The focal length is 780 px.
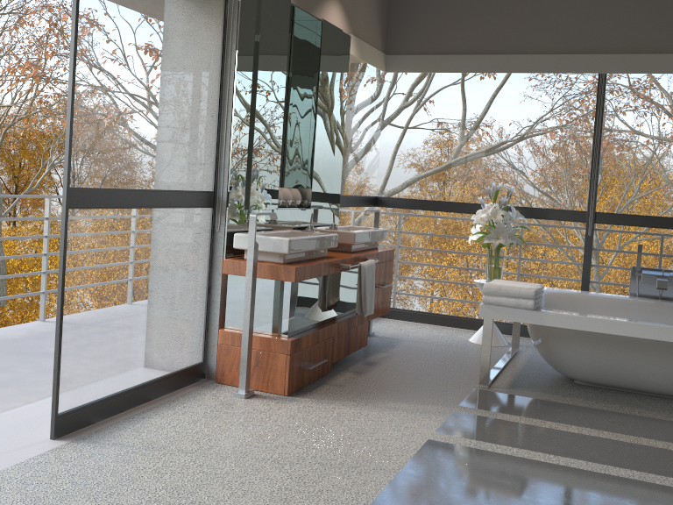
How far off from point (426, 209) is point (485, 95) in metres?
2.50

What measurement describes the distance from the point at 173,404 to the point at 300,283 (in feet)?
3.17

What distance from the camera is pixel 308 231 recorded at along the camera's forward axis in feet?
16.1

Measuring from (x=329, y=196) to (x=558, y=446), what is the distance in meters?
2.64

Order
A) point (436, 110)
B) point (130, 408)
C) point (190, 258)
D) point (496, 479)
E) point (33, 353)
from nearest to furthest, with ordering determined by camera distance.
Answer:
point (496, 479), point (130, 408), point (33, 353), point (190, 258), point (436, 110)

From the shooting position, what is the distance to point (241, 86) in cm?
438

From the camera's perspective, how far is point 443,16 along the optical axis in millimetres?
6628

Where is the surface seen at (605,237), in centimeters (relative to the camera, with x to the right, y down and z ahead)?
(1224, -72, 3607)

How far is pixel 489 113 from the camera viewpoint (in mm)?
8571

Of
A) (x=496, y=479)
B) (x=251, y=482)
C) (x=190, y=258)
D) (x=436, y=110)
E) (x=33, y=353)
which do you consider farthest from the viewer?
(x=436, y=110)

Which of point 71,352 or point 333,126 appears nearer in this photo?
point 333,126

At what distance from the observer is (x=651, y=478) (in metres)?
3.45

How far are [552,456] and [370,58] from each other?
3.82 metres

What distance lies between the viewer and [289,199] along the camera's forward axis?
5.23 metres

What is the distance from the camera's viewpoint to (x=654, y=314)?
5.48 m

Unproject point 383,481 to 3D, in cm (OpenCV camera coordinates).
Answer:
(18, 91, 315)

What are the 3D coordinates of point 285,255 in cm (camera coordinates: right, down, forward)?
(-29, 2, 431)

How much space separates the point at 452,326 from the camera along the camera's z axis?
268 inches

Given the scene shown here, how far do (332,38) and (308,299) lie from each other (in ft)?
6.84

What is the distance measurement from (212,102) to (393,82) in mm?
14307

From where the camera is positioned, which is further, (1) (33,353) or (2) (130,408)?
(1) (33,353)

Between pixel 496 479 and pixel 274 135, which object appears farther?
pixel 274 135

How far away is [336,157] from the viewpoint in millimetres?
5882
